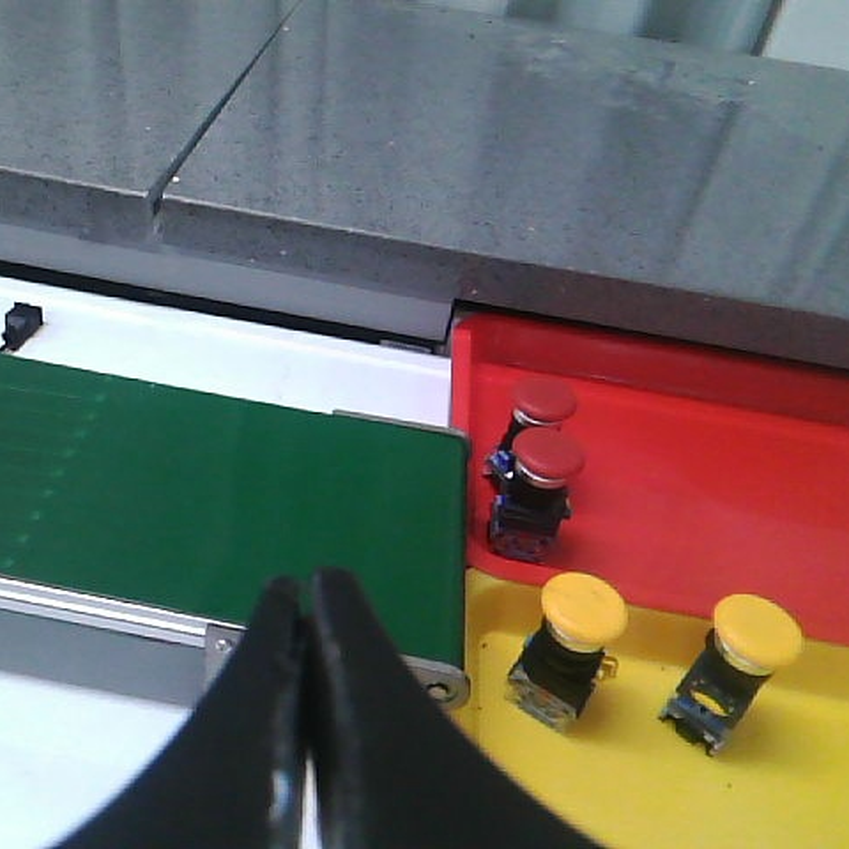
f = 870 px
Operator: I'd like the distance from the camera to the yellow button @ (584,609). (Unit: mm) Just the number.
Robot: 383
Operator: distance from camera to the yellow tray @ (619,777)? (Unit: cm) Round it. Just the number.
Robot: 40
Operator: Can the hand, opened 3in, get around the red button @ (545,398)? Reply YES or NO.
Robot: YES
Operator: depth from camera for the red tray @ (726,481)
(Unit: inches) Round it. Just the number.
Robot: 23
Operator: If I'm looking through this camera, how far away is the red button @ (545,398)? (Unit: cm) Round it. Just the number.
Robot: 50
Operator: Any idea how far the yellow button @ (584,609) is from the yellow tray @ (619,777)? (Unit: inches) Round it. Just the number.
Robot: 3
